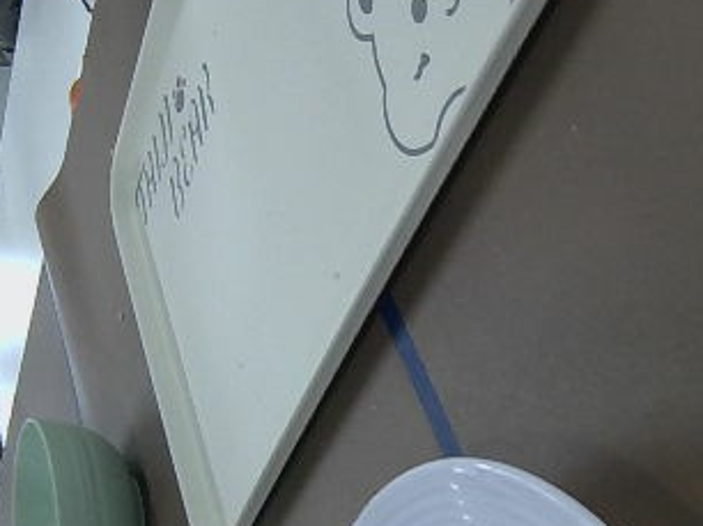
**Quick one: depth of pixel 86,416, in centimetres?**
76.3 cm

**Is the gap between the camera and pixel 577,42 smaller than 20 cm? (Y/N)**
N

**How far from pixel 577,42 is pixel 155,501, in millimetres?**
425 mm

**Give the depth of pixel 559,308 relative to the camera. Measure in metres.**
0.291 m

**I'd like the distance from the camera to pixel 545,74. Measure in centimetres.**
30.0 cm

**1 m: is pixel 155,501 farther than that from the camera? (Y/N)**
N

